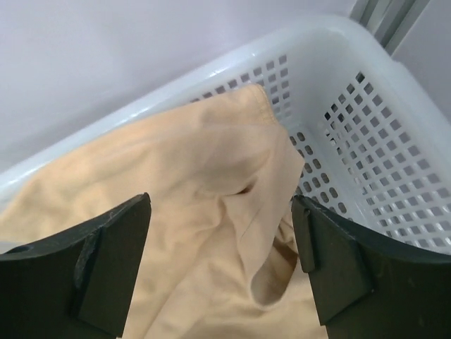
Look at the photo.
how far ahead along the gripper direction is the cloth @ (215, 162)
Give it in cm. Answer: Around 4.1 centimeters forward.
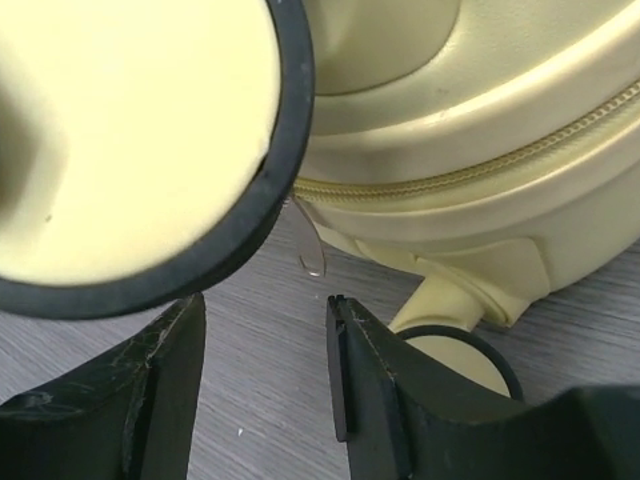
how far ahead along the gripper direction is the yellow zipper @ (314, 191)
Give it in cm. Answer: Around 2.5 centimeters forward.
